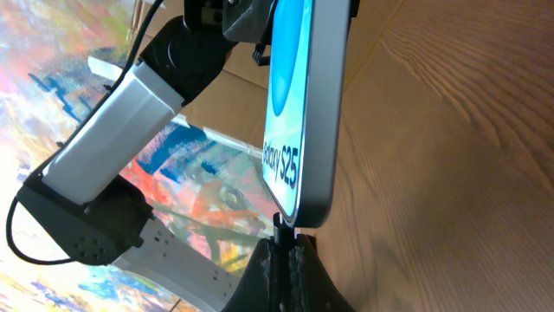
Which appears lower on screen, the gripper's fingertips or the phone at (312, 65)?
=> The gripper's fingertips are lower in the photo.
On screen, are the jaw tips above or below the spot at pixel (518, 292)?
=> In the image, the jaw tips are above the spot at pixel (518, 292).
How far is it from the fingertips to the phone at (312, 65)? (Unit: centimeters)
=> My estimate: 6.7 cm.
